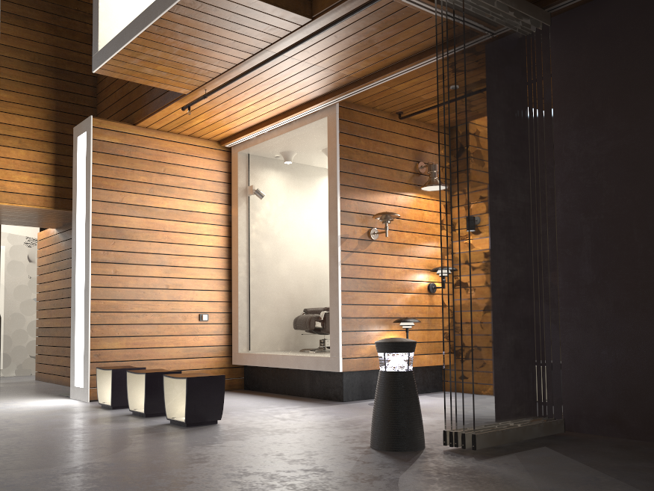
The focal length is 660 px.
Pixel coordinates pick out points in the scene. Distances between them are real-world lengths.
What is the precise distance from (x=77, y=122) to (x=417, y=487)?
22.5 feet

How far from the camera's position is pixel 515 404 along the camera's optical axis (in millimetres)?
4183

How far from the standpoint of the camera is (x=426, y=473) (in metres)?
3.40

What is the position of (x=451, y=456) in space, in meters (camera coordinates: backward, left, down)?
(-3.85, -0.73, 1.24)

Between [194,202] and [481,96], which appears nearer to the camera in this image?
[481,96]

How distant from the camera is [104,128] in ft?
24.1

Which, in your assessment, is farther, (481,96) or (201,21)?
(201,21)

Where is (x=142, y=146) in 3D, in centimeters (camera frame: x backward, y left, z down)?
(-759, 210, -113)

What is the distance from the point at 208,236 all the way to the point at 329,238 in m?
1.95

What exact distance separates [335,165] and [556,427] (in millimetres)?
3383

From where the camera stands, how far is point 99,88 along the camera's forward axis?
845 cm

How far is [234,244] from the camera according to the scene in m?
8.12

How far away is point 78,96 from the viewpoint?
8381 millimetres

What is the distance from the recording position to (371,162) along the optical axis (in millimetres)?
7009

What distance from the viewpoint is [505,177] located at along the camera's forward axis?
14.2 ft

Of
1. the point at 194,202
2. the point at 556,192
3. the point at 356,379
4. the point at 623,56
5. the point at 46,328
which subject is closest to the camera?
the point at 623,56

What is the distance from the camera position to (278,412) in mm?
5876

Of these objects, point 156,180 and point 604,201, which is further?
point 156,180

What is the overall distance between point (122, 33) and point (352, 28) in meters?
1.89

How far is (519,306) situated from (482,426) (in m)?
0.84

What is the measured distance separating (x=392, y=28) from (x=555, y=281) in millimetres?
2292

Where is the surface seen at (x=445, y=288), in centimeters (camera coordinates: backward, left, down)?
(-420, -75, 27)

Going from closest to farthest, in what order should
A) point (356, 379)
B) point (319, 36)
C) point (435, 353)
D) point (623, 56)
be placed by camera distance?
point (623, 56) < point (319, 36) < point (356, 379) < point (435, 353)
